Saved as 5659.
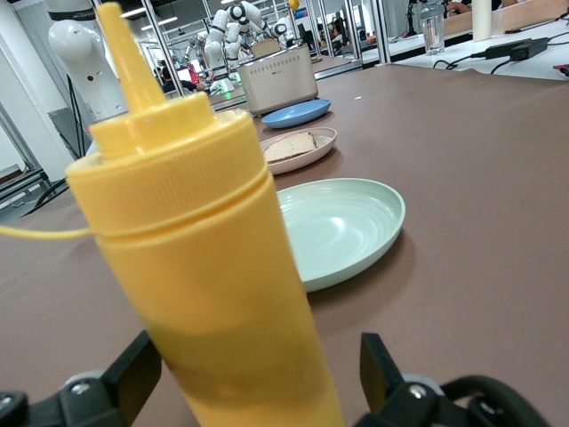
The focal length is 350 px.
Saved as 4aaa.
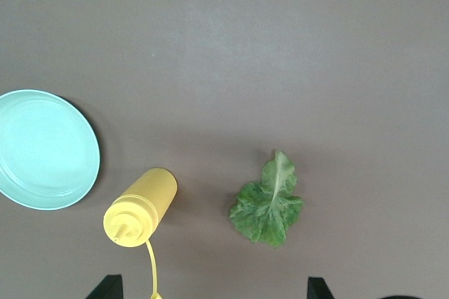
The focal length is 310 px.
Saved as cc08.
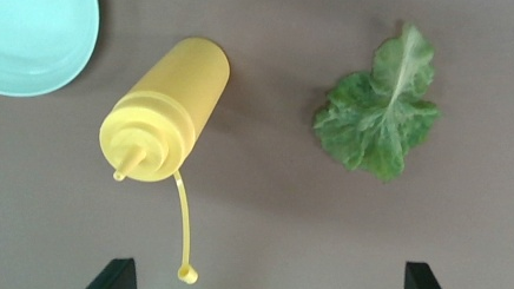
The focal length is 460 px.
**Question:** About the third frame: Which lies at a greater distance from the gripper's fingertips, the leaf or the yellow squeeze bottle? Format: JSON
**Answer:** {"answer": "leaf"}

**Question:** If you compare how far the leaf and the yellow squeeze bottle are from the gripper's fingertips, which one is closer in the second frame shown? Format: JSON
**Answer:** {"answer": "yellow squeeze bottle"}

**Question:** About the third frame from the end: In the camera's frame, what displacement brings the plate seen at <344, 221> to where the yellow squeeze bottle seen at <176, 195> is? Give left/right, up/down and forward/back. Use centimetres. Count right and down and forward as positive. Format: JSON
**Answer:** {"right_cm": -8.8, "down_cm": -1.2, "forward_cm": -27.4}

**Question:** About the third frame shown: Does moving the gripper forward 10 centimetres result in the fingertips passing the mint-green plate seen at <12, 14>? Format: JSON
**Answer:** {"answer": false}

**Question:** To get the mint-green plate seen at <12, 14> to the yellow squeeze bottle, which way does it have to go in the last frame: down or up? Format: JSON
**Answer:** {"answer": "down"}

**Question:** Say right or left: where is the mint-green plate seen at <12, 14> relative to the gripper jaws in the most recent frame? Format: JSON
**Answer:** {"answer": "left"}

